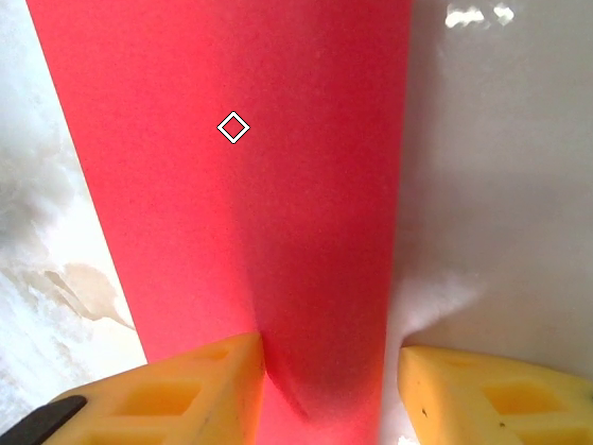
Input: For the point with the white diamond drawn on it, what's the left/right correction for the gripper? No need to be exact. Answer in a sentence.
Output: To line the gripper up with the point with the white diamond drawn on it, it needs to move 0.02 m left.
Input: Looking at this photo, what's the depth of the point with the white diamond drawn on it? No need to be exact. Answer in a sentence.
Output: The point with the white diamond drawn on it appears at a camera distance of 0.07 m.
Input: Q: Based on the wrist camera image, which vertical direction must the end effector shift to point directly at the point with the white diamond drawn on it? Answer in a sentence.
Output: Going by the hand-eye camera, the hand must shift toward the point with the white diamond drawn on it up.
